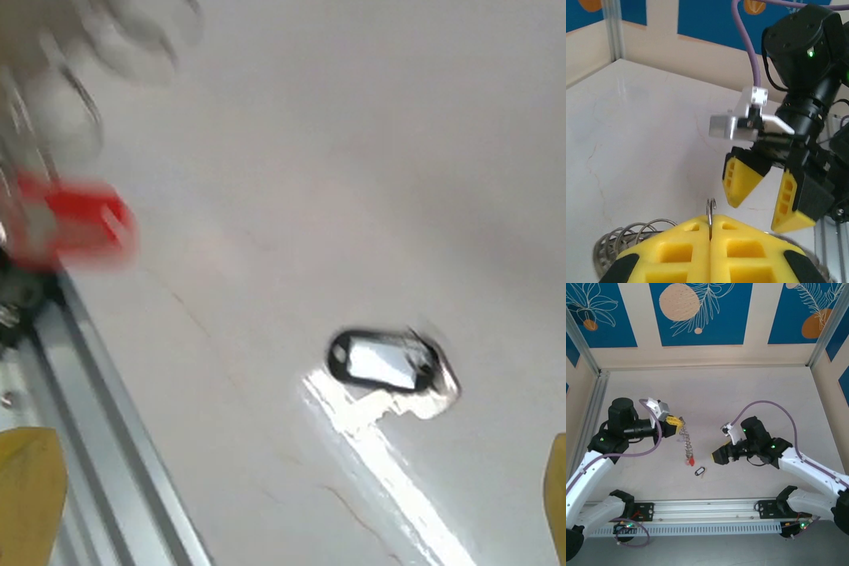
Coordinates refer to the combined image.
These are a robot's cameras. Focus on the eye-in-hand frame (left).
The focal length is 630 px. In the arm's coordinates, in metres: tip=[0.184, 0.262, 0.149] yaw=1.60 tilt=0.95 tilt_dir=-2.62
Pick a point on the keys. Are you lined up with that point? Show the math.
Keys: at (63, 218)
Spot straight below the gripper: (536, 455)
Gap right in the image ≈ -0.073 m
Gap up in the image ≈ 0.054 m
Image right, in the arm's axes = (cos(yaw), sin(yaw)) = (cos(1.60), sin(1.60)) = (-0.029, 1.000)
Image up, in the arm's axes = (-sin(yaw), cos(yaw)) = (-1.000, -0.029)
Move = gap right × image right + gap up × image up = -0.073 × (-0.029, 1.000) + 0.054 × (-1.000, -0.029) = (-0.052, -0.075) m
Target = tip + move = (0.184, 0.262) + (-0.052, -0.075) = (0.132, 0.187) m
Distance to move = √((-0.052)² + (-0.075)²) = 0.091 m
Lined up (within 0.02 m)? 0.091 ≥ 0.02, so no
